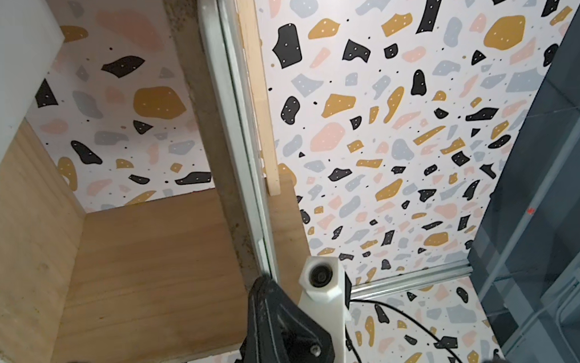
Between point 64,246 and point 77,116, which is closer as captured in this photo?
point 64,246

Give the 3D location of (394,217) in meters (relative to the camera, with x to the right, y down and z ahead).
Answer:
(0.220, 0.070, 0.814)

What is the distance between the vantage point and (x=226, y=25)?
14.5 cm

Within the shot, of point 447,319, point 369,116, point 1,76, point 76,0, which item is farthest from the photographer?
point 447,319

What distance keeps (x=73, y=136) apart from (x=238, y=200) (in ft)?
1.321

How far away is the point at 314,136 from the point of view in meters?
0.611

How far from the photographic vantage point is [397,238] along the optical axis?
87.4 centimetres

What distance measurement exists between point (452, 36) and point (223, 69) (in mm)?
478

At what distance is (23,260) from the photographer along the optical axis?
0.352 metres

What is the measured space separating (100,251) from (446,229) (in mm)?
728

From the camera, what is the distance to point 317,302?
302mm

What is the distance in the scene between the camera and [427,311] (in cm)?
98.4

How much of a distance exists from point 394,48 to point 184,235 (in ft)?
1.177

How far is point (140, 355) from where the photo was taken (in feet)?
1.223

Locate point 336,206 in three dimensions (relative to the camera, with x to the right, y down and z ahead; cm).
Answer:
(9.0, 4.4, 74.9)

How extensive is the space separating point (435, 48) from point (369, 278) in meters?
0.600

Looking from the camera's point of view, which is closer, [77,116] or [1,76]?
[1,76]

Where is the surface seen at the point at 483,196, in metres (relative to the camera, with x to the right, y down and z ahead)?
(0.416, 0.029, 0.828)

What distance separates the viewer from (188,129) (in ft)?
1.758

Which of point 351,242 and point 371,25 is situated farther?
point 351,242

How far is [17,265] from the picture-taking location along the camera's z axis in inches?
13.47

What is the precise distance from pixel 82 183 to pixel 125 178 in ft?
0.201

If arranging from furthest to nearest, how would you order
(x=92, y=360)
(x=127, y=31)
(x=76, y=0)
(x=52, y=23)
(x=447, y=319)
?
(x=447, y=319), (x=127, y=31), (x=76, y=0), (x=92, y=360), (x=52, y=23)
